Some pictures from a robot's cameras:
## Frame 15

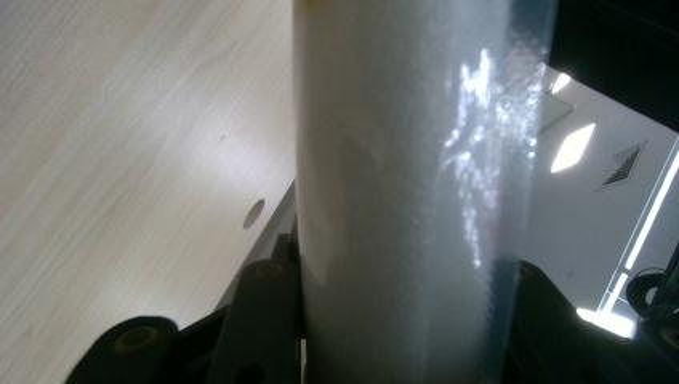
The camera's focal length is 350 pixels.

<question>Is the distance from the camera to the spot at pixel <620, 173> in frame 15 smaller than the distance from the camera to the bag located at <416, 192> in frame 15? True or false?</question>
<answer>False.</answer>
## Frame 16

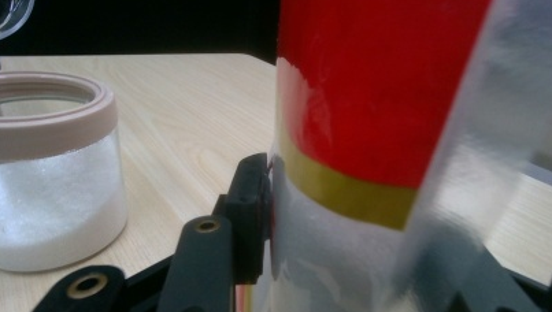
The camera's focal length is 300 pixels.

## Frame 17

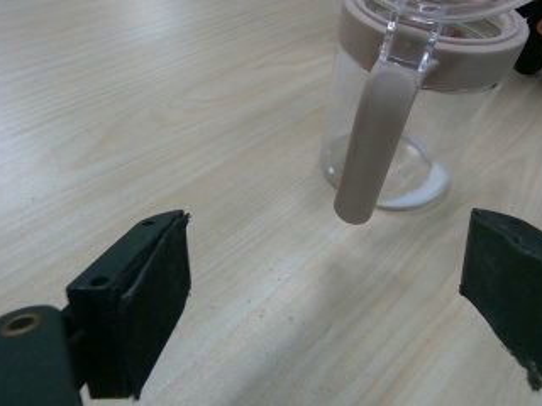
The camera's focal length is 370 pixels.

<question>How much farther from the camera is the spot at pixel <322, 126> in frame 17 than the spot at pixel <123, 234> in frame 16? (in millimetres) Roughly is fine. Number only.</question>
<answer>48</answer>
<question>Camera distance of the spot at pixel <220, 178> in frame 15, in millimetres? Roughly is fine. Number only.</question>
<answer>351</answer>
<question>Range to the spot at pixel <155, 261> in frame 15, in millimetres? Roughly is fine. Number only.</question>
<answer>317</answer>
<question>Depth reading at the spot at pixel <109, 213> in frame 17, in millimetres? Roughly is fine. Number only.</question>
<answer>192</answer>
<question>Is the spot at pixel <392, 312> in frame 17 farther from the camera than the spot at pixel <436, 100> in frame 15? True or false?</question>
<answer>True.</answer>
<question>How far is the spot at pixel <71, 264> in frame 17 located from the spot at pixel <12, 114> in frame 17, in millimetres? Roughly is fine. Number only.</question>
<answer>133</answer>
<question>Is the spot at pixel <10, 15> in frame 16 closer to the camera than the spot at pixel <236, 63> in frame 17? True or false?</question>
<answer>True.</answer>
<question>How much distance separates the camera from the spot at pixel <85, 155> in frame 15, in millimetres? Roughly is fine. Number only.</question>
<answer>190</answer>
